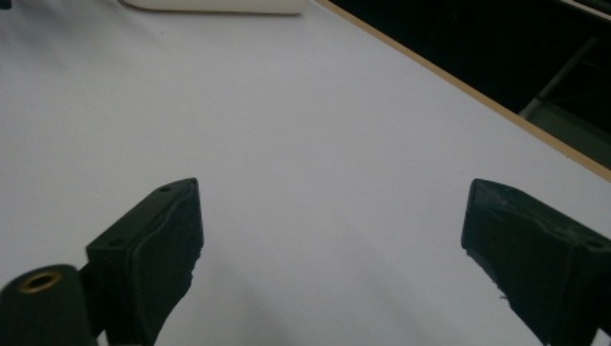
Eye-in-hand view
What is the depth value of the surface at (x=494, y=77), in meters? 1.443 meters
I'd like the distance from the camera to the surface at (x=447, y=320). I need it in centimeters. 15.7 centimeters
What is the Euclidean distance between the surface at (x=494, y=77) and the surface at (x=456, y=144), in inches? 56.4 inches
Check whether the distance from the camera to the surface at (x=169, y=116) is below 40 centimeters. yes
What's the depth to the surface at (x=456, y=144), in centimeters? 29.0 centimeters
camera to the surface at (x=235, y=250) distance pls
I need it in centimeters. 15.4 centimeters
